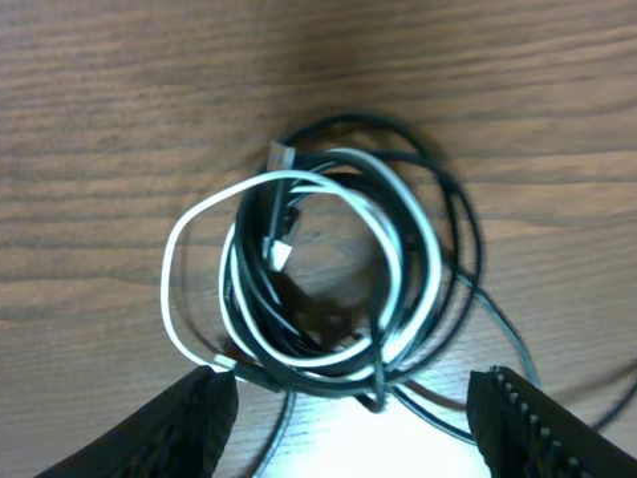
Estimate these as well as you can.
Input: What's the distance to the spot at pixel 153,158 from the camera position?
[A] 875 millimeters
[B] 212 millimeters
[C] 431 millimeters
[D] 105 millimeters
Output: B
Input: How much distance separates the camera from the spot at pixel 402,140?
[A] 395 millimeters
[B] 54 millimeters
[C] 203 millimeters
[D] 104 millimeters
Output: C
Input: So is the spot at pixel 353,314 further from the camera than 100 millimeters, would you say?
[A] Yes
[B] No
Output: A
